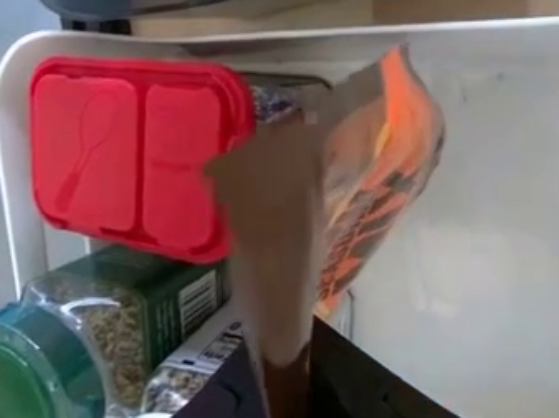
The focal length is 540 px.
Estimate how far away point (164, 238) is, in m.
0.13
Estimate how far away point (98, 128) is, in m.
0.13
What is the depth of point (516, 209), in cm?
17.5
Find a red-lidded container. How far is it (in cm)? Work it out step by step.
Position in the image: (136, 119)
Opposite edges: (135, 247), (145, 60)
Size in the image = sqrt((145 - 135)**2 + (247 - 60)**2) = 187 px
Real size ~ 4.6 cm
Distance from the camera = focal length * real size / size in the image = 540 * 4.6 / 187 = 13.3 cm
